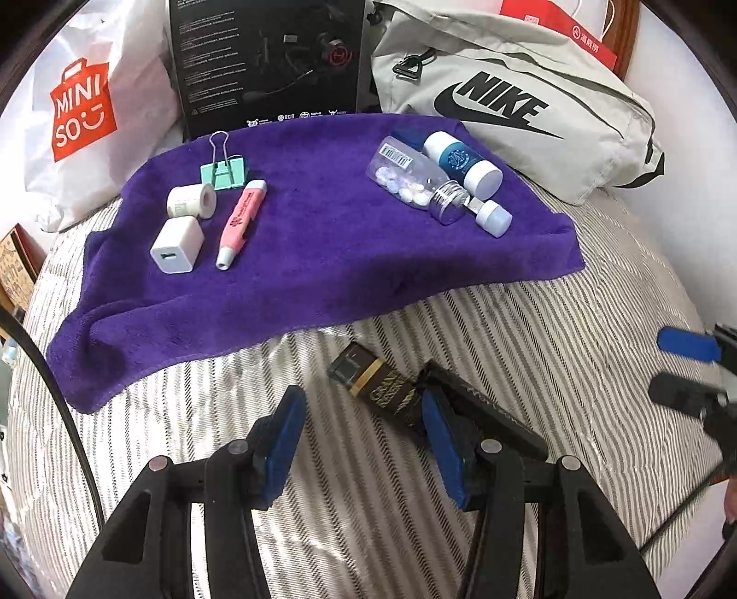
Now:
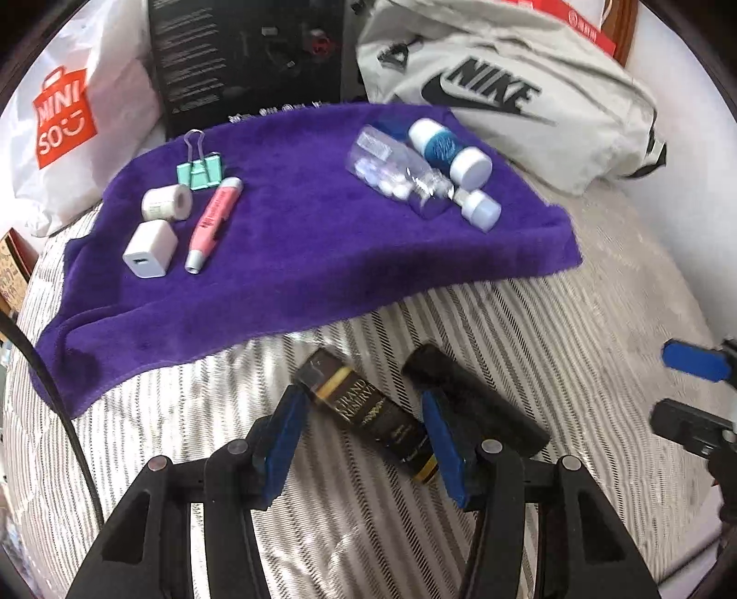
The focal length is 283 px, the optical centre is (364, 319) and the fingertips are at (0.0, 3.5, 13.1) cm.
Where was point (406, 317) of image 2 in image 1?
[430, 315]
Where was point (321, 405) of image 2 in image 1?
[357, 395]
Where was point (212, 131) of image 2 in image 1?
[234, 133]
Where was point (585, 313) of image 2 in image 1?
[589, 314]
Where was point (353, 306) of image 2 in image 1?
[381, 304]
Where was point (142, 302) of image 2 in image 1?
[170, 296]
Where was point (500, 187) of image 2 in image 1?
[509, 196]
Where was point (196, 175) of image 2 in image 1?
[220, 175]
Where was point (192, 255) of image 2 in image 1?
[223, 251]
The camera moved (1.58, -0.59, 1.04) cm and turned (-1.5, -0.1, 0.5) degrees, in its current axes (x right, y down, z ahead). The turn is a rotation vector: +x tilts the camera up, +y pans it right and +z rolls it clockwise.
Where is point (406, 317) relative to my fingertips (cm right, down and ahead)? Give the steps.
In image 1: (430, 315)
Lens distortion: small
Without the rotation = (430, 315) rotated by (1.5, 0.1, -0.5) degrees = (431, 307)
Parallax in x = 431 - 406 = 25 px
Pixels from centre = 431 - 364 = 67 px
Depth = (focal length * move right - pixels from centre * move ahead) / parallax = (283 * 1.58 - 67 * 1.04) / 25 = (447.14 - 69.68) / 25 = 377.46 / 25 = 15.1 cm
Right of the camera = (x - centre x) * depth / focal length = (406 - 364) * 15.1 / 283 = 2.2 cm
Down from the camera = (y - centre y) * depth / focal length = (317 - 319) * 15.1 / 283 = -0.1 cm
From the fingertips = (right, down, depth) - fingertips = (2.2, -0.1, 15.1) - (0.0, 3.5, 13.1) = (2.2, -3.6, 2.0) cm
Is that point where the fingertips would close? no
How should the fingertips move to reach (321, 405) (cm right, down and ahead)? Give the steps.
In image 1: (357, 395)
Lens distortion: small
Without the rotation = (357, 395) rotated by (1.5, 0.1, -0.5) degrees = (358, 387)
Parallax in x = 358 - 321 = 37 px
Pixels from centre = 358 - 364 = -6 px
Depth = (focal length * move right - pixels from centre * move ahead) / parallax = (283 * 1.58 - (-6) * 1.04) / 37 = (447.14 - (-6.24)) / 37 = 453.38 / 37 = 12.3 cm
Right of the camera: about -1.9 cm
Down from the camera: about 3.9 cm
From the fingertips = (right, down, depth) - fingertips = (-1.9, 3.9, 12.3) - (0.0, 3.5, 13.1) = (-1.9, 0.4, -0.8) cm
Is that point where the fingertips would close? yes
